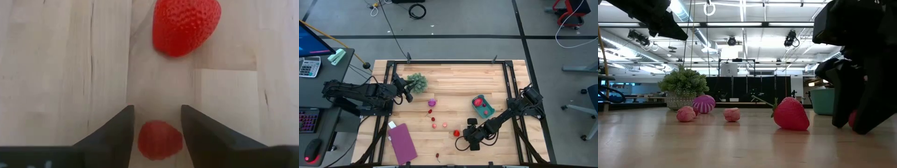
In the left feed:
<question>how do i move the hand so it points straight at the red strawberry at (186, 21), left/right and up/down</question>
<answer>12 millimetres to the right, 56 millimetres up.</answer>
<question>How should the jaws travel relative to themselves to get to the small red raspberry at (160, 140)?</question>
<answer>1 millimetre to the left, 14 millimetres down, 13 millimetres back.</answer>
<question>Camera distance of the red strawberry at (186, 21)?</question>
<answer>89 millimetres.</answer>
